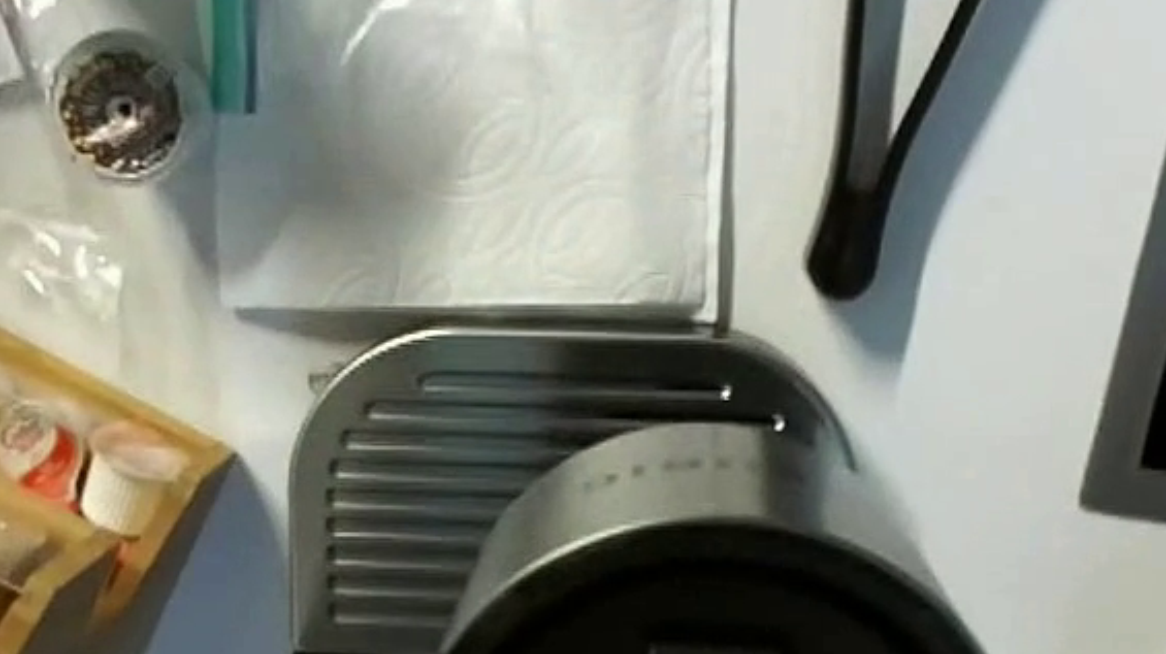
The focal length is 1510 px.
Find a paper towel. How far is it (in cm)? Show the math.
Pixel: (469, 166)
Opposite edges: (259, 57), (728, 62)
Size in pixels = √((728 − 259)² + (62 − 57)²) = 469 px
Actual size ≈ 15.7 cm
Depth = focal length × actual size / size in pixels = 1510 × 15.7 / 469 = 50.5 cm
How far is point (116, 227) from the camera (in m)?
0.533
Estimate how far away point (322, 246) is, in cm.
52.8
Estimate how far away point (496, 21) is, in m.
0.503
